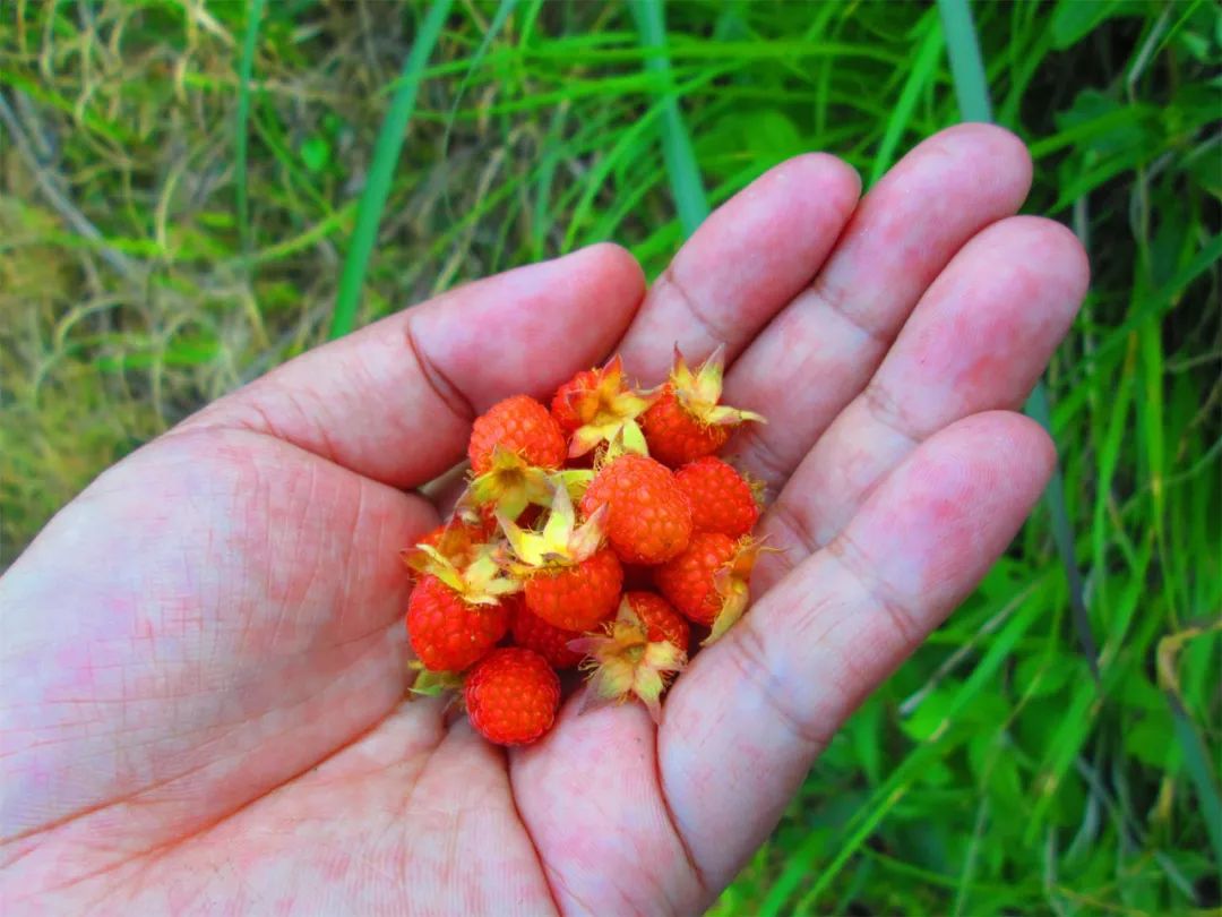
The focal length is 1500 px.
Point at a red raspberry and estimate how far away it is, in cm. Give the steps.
Pixel: (640, 508)
Opposite edges: (608, 463), (674, 555)
Apparent size = √((674 − 608)² + (555 − 463)²) = 113 px
Real size ≈ 1.3 cm
Distance from the camera = focal length × real size / apparent size = 1500 × 1.3 / 113 = 17.3 cm
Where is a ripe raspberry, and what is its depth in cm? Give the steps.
Pixel: (566, 566)
Opposite edges: (552, 491), (592, 626)
Apparent size = √((592 − 552)² + (626 − 491)²) = 141 px
Real size ≈ 1.6 cm
Distance from the camera = focal length × real size / apparent size = 1500 × 1.6 / 141 = 17.0 cm
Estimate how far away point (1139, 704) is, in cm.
20.3
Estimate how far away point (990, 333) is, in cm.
17.5
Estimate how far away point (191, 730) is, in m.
0.170
